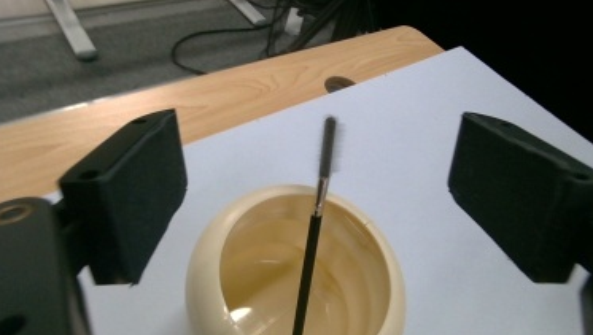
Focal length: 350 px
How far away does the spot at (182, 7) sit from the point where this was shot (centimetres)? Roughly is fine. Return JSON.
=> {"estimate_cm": 165}
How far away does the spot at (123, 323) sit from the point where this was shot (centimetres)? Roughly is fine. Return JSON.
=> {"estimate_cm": 21}
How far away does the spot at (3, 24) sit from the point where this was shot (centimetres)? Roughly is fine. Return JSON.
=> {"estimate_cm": 128}
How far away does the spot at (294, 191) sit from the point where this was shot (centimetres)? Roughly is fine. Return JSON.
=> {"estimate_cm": 17}
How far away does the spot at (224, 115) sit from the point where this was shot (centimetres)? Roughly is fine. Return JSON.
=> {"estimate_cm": 36}
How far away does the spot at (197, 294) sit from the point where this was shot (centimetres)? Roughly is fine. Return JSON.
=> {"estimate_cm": 14}
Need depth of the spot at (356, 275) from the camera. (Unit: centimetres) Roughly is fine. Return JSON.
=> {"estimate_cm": 19}
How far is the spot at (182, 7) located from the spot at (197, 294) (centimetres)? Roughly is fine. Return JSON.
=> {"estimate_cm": 180}
